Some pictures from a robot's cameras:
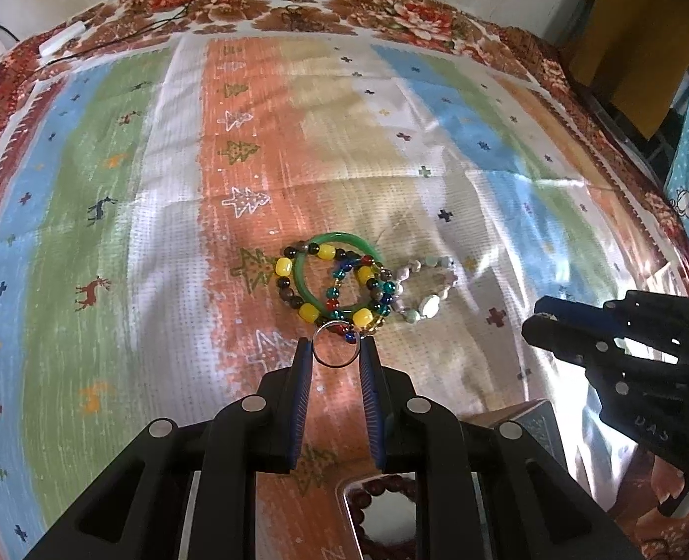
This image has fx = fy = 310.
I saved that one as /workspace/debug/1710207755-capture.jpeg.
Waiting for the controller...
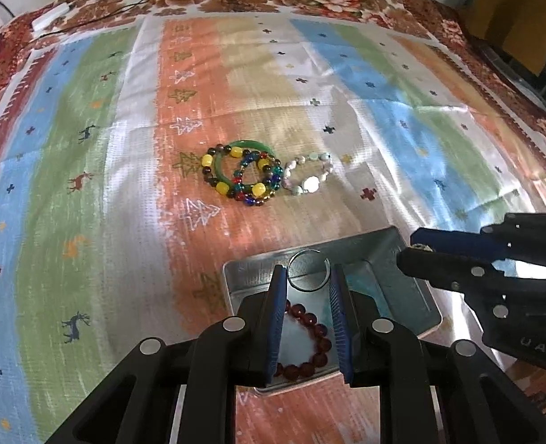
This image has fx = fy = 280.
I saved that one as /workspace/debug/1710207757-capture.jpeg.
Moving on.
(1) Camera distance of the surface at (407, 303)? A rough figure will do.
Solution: 20 centimeters
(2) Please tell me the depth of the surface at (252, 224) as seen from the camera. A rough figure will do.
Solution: 27 centimeters
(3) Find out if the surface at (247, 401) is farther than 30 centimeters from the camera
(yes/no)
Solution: no
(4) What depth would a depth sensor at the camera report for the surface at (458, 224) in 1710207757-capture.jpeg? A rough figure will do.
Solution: 31 centimeters
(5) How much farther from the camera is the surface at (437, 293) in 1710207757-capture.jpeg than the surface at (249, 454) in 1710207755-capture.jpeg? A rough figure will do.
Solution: 18 centimeters
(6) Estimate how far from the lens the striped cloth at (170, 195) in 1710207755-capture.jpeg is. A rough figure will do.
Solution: 24 centimeters
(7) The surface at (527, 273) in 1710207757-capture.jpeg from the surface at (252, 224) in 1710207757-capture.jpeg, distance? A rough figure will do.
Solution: 40 centimeters
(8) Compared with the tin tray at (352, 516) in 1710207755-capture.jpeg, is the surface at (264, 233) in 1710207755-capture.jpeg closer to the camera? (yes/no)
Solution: no
